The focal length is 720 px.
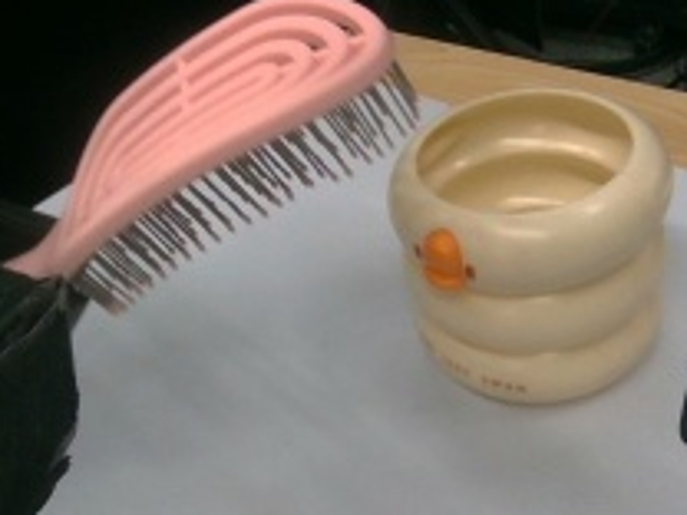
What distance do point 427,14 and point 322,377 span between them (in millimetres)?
1315

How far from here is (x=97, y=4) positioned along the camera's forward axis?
1.128m

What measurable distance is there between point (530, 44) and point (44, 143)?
1023 millimetres

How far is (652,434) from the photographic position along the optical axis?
0.280m

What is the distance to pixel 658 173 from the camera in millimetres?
251

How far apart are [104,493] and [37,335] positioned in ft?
0.884

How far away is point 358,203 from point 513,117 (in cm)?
14.7

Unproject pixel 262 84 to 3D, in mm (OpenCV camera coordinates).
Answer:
(-21, -44, 183)

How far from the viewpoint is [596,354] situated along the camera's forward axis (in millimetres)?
278

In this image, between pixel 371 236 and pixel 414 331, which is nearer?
pixel 414 331

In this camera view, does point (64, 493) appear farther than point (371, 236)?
No

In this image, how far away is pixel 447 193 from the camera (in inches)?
11.77

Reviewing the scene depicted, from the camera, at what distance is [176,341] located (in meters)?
0.379

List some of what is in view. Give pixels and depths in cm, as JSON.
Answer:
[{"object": "brush", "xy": [239, 97], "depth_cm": 18.4}, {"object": "cup", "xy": [533, 249], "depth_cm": 24.0}]

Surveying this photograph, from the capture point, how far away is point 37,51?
1.093 meters

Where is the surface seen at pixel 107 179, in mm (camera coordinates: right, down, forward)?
(-66, -22, 198)

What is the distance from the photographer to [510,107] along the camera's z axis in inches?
11.85
